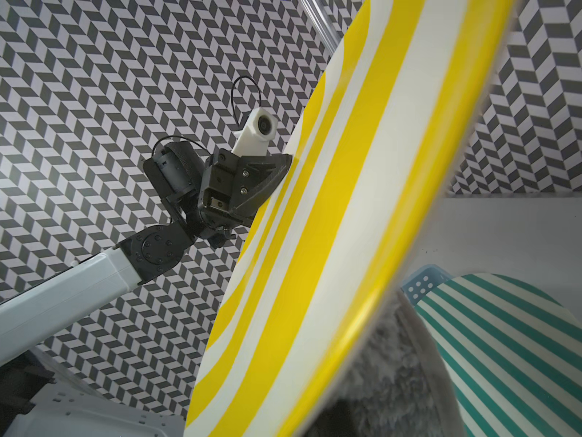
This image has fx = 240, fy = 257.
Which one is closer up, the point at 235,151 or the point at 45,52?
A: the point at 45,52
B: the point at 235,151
B: the point at 235,151
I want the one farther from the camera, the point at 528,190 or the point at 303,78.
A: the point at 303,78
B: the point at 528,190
A: the point at 303,78
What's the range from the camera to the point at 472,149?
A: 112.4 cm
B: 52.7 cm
B: 52.7 cm
